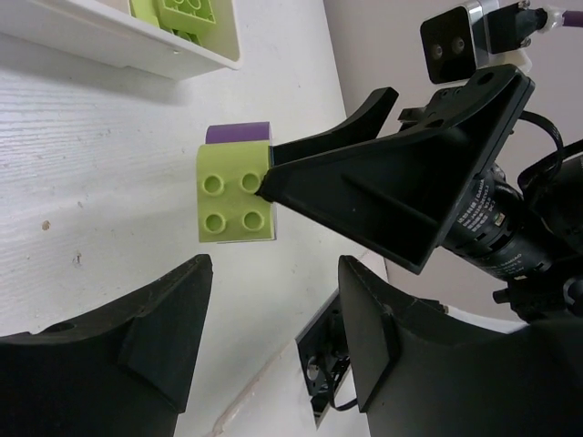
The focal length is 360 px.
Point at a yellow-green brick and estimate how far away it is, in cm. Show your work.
Pixel: (231, 168)
Edge pixels: (231, 143), (237, 240)
Span in the image = √((237 - 231)² + (240 - 143)²) = 97 px
True span ≈ 4.4 cm
Distance from the camera = focal length × true span / span in the image = 360 × 4.4 / 97 = 16.3 cm
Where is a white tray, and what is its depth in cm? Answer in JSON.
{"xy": [89, 29], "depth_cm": 19.9}
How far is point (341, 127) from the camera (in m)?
0.234
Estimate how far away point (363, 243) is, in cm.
15.9
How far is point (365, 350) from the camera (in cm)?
10.1
